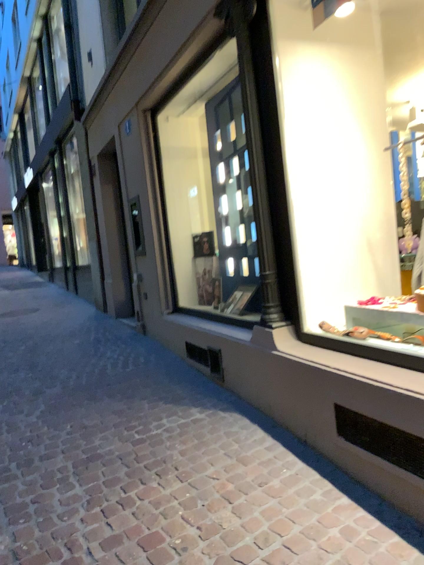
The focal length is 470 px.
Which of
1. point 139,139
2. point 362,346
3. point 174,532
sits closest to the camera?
point 174,532

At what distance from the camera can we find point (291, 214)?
2.77 metres

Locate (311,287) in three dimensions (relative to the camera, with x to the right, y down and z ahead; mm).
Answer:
(605, 64, 2836)

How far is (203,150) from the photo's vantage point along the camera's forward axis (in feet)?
16.0

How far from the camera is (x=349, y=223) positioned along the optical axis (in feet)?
9.64

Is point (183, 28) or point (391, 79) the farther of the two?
point (391, 79)

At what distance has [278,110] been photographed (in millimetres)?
2756

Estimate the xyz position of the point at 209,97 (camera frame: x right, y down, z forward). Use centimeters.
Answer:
(-1, -159, 416)

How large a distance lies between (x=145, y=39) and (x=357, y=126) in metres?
2.16

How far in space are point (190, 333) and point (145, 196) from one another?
154 centimetres

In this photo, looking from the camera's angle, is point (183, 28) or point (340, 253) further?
point (183, 28)

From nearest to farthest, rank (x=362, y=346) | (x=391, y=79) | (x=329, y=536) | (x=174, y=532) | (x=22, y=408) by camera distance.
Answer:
(x=329, y=536)
(x=174, y=532)
(x=362, y=346)
(x=22, y=408)
(x=391, y=79)

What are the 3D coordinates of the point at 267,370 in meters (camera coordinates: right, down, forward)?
(0.34, 0.58, 2.87)

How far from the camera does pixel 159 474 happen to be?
2.41m

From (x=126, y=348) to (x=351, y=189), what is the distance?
291 cm

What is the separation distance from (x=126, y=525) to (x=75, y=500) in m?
0.35

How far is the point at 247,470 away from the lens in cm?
237

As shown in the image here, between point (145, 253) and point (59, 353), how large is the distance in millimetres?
1354

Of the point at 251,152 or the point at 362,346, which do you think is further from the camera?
the point at 251,152

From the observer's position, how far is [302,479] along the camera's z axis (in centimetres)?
224

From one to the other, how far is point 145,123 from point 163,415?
9.55 ft

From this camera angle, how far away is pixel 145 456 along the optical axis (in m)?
2.60

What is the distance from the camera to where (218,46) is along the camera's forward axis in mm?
3332
